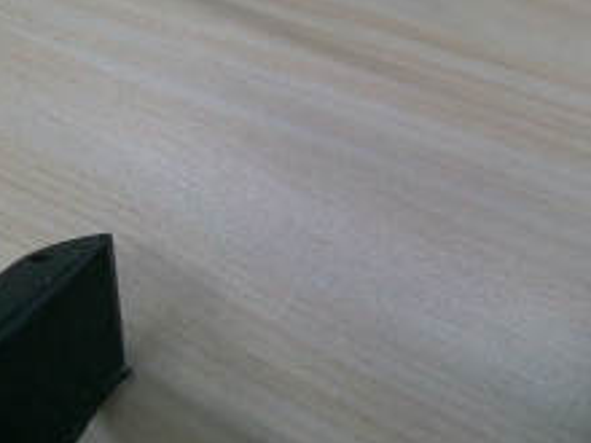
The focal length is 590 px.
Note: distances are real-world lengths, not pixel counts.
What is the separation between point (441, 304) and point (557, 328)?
2.0cm

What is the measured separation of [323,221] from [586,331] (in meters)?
0.049

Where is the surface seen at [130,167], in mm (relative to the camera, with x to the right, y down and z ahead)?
(-32, -11, 117)

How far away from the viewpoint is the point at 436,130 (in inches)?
4.51

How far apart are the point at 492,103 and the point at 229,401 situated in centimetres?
7.6

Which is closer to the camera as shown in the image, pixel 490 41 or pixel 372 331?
pixel 372 331

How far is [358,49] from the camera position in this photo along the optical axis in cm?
12.5

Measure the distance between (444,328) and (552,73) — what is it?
0.198 ft

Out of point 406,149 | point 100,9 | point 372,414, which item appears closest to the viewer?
point 372,414

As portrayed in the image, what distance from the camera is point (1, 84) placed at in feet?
0.423

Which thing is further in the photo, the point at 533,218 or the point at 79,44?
the point at 79,44

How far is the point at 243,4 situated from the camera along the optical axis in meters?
0.133

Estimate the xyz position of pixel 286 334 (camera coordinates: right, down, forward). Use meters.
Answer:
(-0.001, 0.019, 0.100)

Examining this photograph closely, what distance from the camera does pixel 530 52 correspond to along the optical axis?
0.397 ft

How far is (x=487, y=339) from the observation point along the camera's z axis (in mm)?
96

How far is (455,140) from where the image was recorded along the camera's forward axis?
11.3 cm

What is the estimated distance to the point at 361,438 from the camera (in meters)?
0.092

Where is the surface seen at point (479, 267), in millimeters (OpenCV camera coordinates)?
(33, 8, 102)

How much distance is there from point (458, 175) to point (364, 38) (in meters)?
0.039

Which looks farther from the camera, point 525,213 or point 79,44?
point 79,44

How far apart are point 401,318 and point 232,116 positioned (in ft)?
0.175

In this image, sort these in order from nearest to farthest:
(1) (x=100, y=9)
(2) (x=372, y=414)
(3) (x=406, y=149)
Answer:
(2) (x=372, y=414), (3) (x=406, y=149), (1) (x=100, y=9)

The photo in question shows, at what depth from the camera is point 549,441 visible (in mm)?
89
